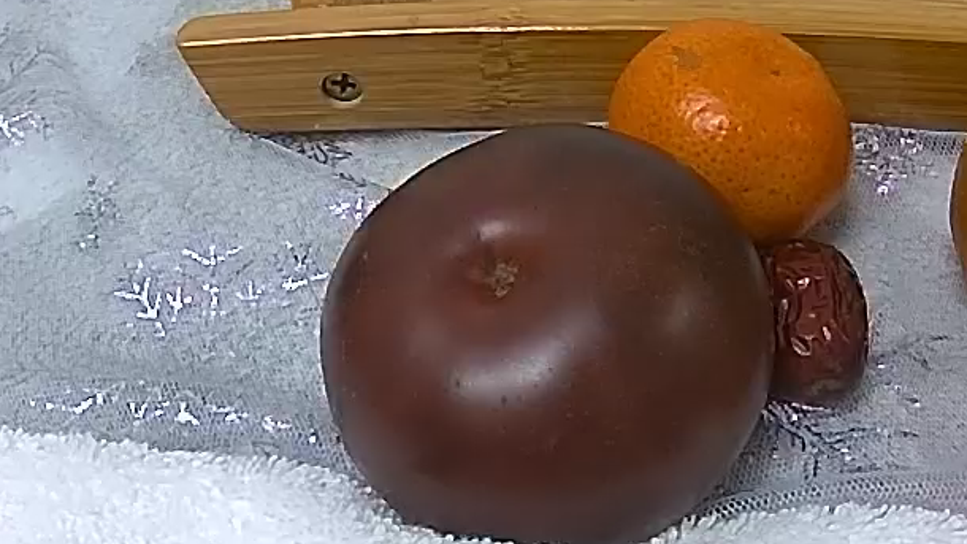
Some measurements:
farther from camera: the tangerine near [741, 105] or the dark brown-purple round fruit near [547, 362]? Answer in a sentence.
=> Of the tangerine near [741, 105] and the dark brown-purple round fruit near [547, 362], the camera is farther from the tangerine.
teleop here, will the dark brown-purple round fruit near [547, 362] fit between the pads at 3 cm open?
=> No
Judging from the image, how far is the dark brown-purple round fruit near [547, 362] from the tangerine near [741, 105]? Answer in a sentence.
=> The 3D distance between the dark brown-purple round fruit near [547, 362] and the tangerine near [741, 105] comes to 6.5 cm.
